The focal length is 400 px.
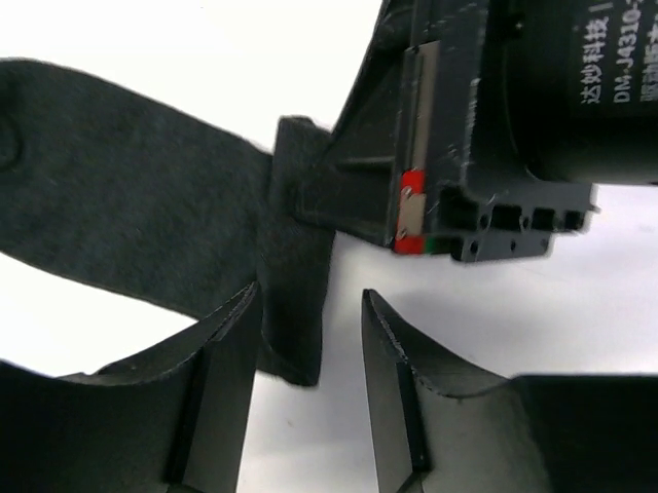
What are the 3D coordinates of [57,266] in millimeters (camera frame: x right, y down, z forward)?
(-124, 8, 183)

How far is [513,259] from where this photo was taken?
0.368 ft

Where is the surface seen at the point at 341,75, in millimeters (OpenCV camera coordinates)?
(7, -86, 197)

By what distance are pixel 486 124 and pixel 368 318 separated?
0.222ft

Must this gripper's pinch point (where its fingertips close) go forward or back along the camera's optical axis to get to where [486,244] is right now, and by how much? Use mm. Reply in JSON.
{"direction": "back", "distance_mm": 48}

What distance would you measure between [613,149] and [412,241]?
44 millimetres

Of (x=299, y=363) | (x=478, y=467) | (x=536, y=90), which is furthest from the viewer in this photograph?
(x=299, y=363)

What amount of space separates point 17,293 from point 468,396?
215 mm

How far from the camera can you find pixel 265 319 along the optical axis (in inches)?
7.06

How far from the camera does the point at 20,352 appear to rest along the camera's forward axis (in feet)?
0.608

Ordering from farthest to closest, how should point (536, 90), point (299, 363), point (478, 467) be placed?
point (299, 363) → point (536, 90) → point (478, 467)

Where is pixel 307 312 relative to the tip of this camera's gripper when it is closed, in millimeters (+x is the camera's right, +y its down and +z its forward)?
(-3, 11, 34)

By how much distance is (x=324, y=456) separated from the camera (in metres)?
0.191

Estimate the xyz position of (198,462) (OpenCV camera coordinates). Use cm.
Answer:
(-2.5, 4.2, 7.8)

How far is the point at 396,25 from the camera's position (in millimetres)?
112

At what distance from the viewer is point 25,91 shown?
7.14 inches

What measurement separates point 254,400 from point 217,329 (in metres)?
0.105

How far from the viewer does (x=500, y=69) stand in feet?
0.272

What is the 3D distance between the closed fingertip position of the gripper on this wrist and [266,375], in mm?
62

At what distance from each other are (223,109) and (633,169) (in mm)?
168

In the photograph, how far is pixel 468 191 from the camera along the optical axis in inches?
3.28

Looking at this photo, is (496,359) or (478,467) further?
(496,359)

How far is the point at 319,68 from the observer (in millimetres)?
197

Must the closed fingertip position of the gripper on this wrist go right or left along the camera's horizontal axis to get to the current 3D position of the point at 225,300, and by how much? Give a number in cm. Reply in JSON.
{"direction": "left", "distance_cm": 4.2}

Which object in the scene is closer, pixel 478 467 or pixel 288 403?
pixel 478 467

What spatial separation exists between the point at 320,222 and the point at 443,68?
0.278 feet

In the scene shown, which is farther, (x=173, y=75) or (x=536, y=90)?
(x=173, y=75)
